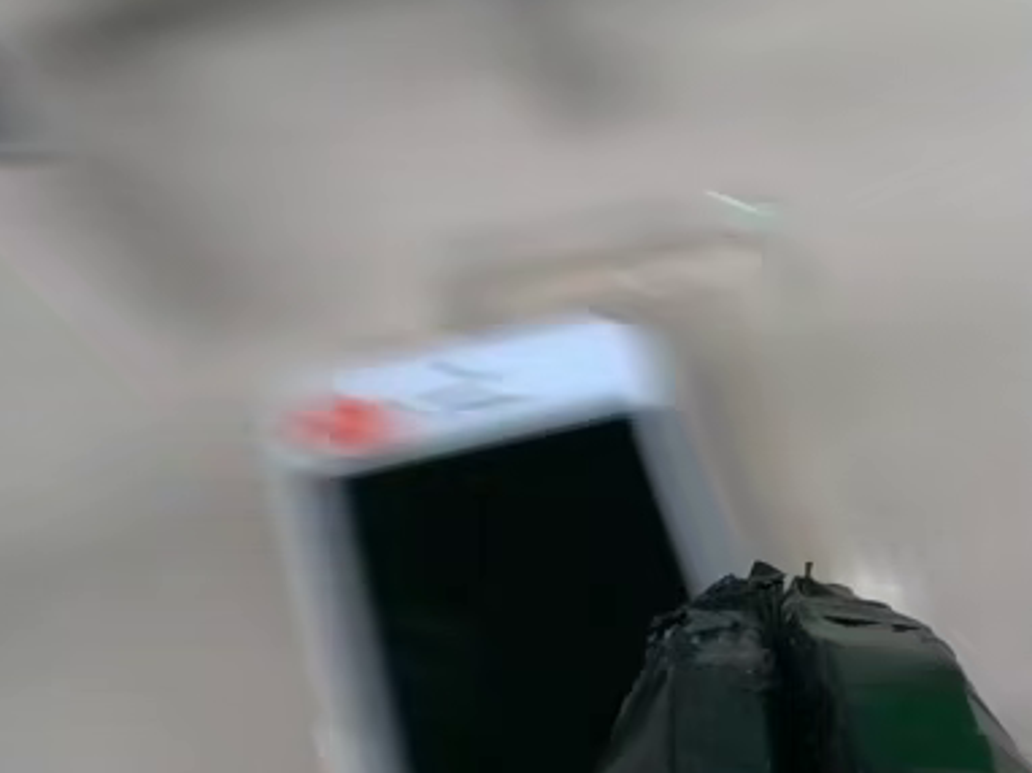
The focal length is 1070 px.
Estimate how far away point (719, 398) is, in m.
0.159
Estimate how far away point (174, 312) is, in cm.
15.8
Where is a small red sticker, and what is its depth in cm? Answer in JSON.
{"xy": [347, 425], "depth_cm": 15.3}
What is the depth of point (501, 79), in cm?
17.6
